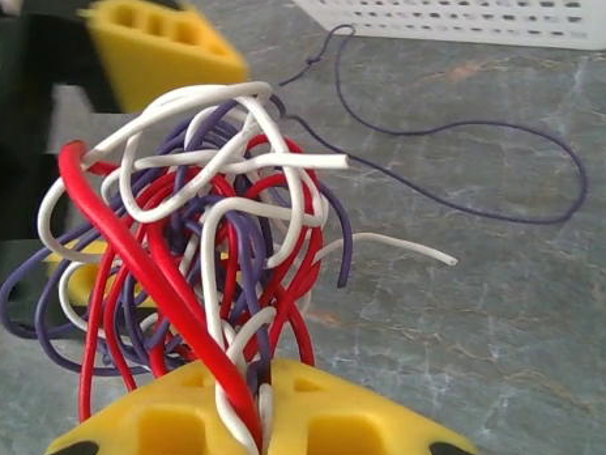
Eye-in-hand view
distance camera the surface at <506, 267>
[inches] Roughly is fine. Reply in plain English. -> 10 inches.
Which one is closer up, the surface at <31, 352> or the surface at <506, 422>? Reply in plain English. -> The surface at <506, 422> is in front.
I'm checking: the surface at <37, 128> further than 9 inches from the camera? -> no
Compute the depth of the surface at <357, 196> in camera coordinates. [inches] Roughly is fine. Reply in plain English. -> Depth: 12 inches.
